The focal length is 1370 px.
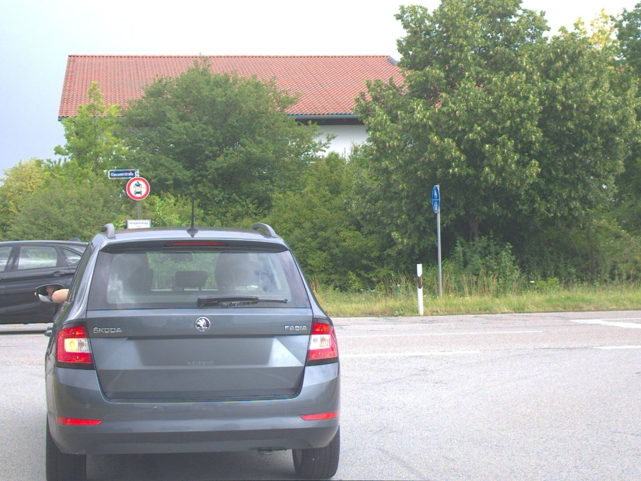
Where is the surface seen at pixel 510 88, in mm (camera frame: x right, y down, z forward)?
(4783, -3790, 34497)

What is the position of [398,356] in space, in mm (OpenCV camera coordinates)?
(879, 1307, 15566)

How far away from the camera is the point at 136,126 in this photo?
139 ft

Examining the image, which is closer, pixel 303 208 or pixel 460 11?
pixel 460 11

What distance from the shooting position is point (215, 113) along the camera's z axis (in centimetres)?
4171

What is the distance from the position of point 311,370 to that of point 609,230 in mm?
33431

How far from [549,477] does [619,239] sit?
3281 cm

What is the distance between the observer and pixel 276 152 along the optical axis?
41004 millimetres

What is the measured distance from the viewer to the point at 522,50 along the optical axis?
37.8 meters

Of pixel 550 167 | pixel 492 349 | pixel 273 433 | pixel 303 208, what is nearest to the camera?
pixel 273 433

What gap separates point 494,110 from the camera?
34.7 m

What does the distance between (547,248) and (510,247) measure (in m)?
3.03

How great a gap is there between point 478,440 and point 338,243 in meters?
28.8

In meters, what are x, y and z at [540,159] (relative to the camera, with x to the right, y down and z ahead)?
(5.55, -2.04, 34.69)

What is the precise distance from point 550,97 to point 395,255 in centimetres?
603

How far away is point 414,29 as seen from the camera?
37069 millimetres

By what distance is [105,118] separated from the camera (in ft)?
151

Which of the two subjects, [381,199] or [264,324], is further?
[381,199]

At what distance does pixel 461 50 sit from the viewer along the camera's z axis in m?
35.8

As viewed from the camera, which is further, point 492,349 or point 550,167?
point 550,167

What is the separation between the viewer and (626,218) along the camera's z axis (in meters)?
43.6

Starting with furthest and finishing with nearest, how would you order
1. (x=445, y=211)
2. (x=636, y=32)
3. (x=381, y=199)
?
(x=636, y=32) > (x=381, y=199) > (x=445, y=211)

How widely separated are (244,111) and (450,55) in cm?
751
